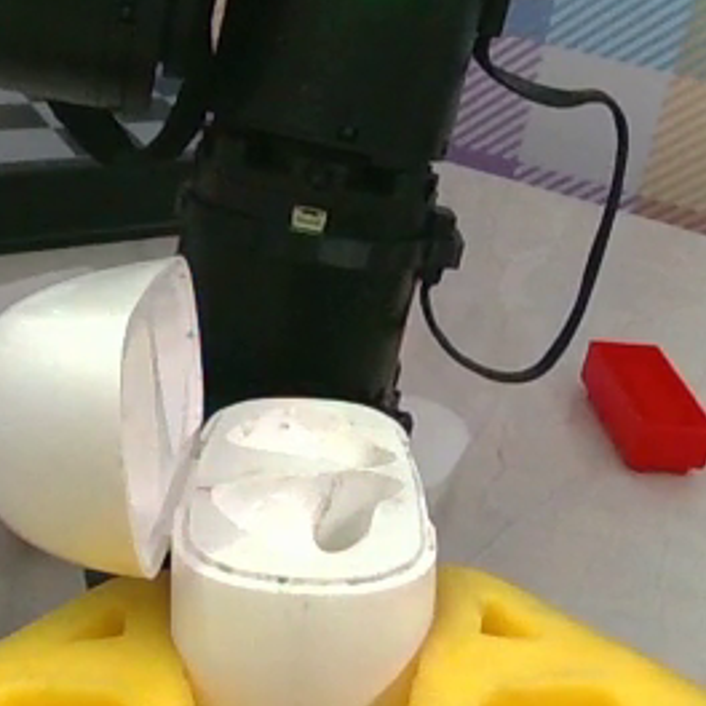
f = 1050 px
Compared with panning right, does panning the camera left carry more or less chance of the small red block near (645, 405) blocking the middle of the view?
less

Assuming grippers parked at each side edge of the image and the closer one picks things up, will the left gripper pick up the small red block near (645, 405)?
no

